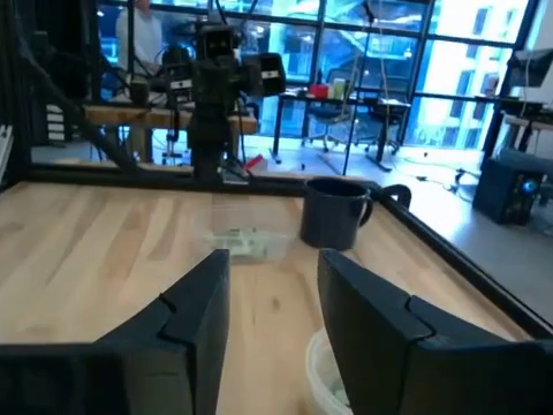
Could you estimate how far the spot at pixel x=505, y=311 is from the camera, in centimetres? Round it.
47 centimetres.
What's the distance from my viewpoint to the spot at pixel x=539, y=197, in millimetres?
3488 millimetres.
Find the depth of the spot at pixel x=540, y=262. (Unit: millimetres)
2756 millimetres.
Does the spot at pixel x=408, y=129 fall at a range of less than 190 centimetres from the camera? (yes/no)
No.
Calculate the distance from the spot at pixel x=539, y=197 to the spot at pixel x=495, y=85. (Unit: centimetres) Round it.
172 centimetres.
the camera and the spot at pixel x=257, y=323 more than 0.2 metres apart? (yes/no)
Yes.
